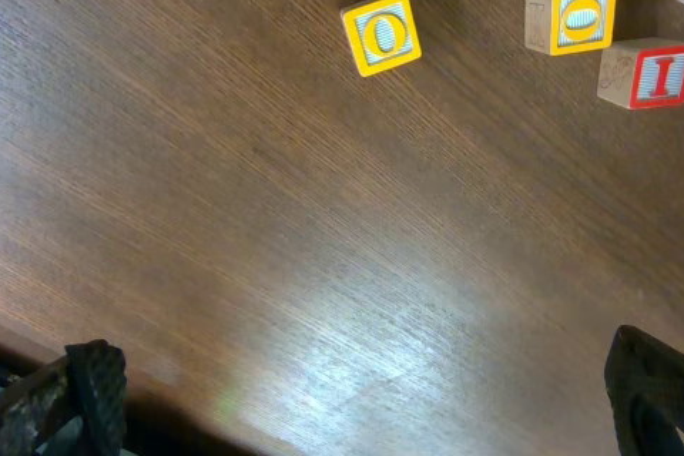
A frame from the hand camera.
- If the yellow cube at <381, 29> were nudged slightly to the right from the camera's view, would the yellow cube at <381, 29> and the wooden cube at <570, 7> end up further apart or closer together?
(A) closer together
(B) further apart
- A
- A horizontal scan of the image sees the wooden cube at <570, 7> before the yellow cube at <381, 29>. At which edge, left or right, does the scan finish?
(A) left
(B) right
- A
